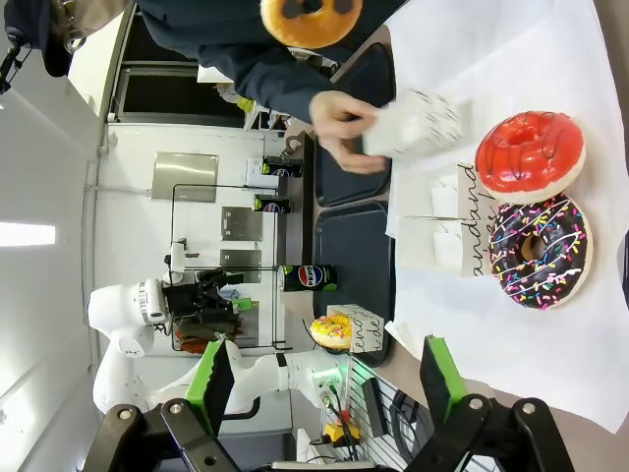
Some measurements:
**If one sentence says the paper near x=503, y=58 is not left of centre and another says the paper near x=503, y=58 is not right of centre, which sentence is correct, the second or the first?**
The first.

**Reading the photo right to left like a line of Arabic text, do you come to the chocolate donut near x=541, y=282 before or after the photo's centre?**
Before.

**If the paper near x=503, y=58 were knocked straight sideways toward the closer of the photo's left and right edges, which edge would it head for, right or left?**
Right.

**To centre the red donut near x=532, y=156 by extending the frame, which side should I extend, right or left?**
Right.

